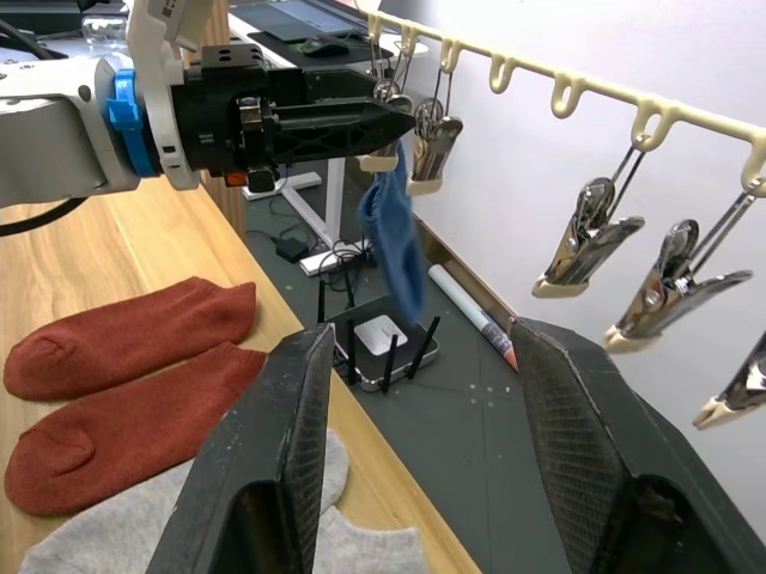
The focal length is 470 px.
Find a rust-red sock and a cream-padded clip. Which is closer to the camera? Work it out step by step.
Rust-red sock: at (97, 349), depth: about 36.9 cm
Cream-padded clip: at (543, 289), depth: about 24.8 cm
Depths: 24.8 < 36.9
Closer to the camera: cream-padded clip
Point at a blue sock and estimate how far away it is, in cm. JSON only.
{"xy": [387, 203], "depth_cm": 30.0}
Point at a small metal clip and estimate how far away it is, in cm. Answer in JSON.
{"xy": [668, 293], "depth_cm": 19.3}
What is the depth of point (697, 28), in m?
0.731
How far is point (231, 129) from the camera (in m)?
0.226
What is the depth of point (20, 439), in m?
0.308
